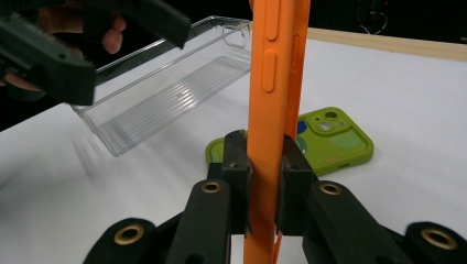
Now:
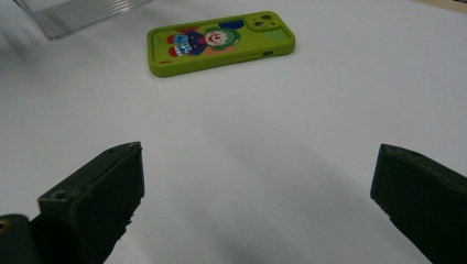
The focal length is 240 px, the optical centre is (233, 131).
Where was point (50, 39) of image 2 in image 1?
[114, 155]
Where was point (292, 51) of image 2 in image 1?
[371, 157]
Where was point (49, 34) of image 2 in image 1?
[113, 150]
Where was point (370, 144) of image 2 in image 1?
out of view
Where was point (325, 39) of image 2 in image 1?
[408, 135]
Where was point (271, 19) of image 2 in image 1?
[337, 117]
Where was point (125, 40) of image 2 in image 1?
[182, 151]
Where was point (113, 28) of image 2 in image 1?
[171, 136]
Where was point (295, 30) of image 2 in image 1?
[367, 125]
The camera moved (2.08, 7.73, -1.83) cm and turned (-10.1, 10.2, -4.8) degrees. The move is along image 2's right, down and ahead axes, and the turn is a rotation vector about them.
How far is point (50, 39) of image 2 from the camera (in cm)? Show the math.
In image 1: (114, 155)
Lens distortion: small
Without the rotation = (114, 155) rotated by (10.1, -10.2, 4.8) degrees = (55, 100)
Parallax in y = 100 - 39 = 61 px
Pixels from centre = 100 - 131 = -31 px
Depth = (focal length × move down - pixels from centre × move ahead) / parallax = (240 × 7.73 - (-31) × (-1.83)) / 61 = (1855.2 - 56.73) / 61 = 1798.47 / 61 = 29.5 cm
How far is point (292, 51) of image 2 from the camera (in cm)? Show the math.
In image 1: (371, 157)
Lens distortion: small
Without the rotation = (371, 157) rotated by (10.1, -10.2, 4.8) degrees = (318, 123)
Parallax in y = 123 - 51 = 72 px
Pixels from centre = 123 - 131 = -8 px
Depth = (focal length × move down - pixels from centre × move ahead) / parallax = (240 × 7.73 - (-8) × (-1.83)) / 72 = (1855.2 - 14.64) / 72 = 1840.56 / 72 = 25.6 cm
